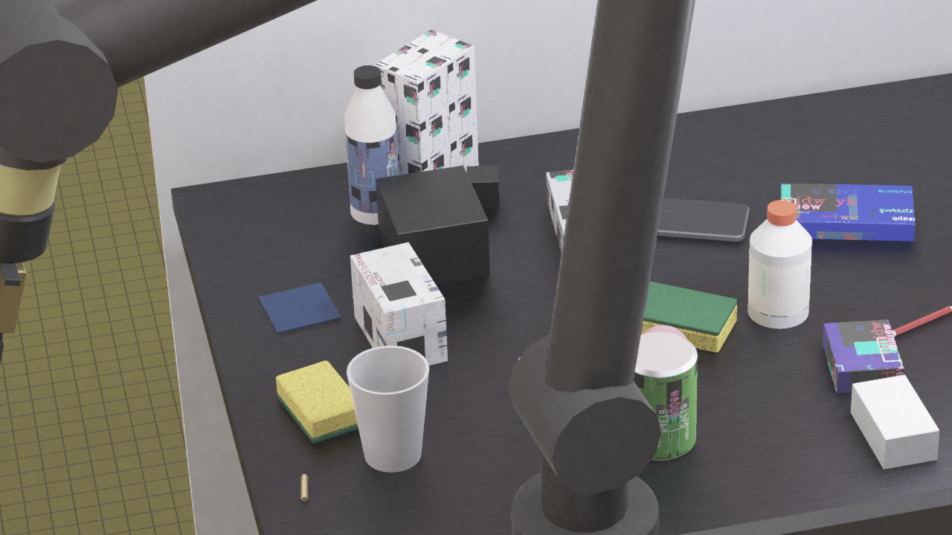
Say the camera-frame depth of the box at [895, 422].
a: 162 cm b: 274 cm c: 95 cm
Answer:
b
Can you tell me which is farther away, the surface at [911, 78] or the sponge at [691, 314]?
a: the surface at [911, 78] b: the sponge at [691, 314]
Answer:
a
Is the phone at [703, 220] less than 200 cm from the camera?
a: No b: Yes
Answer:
a
